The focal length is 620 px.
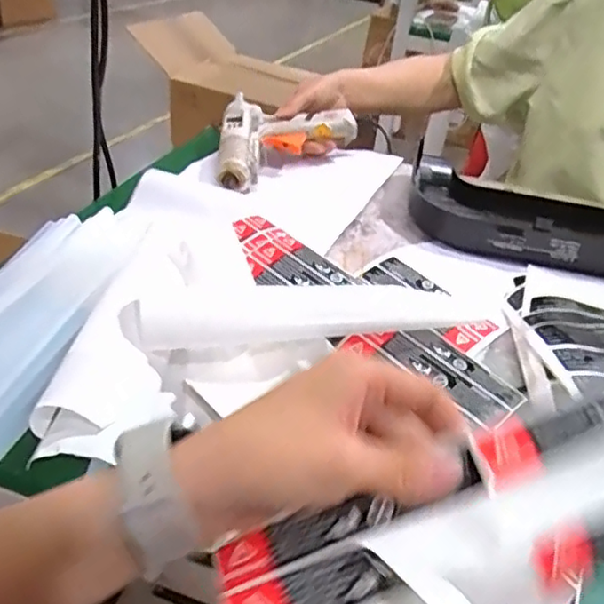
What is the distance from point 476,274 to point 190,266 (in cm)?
26.2

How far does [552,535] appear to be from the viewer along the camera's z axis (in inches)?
9.68

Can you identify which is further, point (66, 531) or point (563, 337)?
point (563, 337)

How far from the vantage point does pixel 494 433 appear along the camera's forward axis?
266mm

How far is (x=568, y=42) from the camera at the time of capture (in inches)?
32.57

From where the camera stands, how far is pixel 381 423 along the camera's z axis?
27.2 centimetres

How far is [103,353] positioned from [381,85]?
61.2cm

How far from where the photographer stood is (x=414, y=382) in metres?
0.269

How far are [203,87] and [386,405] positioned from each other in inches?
83.88

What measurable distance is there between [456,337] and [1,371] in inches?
12.98

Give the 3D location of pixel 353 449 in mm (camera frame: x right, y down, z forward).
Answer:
(20, 57, 239)

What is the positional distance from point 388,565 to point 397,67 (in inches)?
30.15

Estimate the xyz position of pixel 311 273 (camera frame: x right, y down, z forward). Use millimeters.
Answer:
(8, -24, 507)

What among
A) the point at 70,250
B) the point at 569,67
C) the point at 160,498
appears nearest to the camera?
the point at 160,498

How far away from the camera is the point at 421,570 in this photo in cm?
24.3

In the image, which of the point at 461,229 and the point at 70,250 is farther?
the point at 461,229

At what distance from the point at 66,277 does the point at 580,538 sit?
1.303ft

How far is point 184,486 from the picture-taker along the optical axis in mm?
232

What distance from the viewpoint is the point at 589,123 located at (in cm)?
83.9

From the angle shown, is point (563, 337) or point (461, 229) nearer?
point (563, 337)

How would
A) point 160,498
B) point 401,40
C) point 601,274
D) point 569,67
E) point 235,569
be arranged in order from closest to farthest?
point 160,498 < point 235,569 < point 601,274 < point 569,67 < point 401,40

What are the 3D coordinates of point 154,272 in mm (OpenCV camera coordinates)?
(-113, -23, 475)

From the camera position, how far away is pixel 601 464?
253 mm
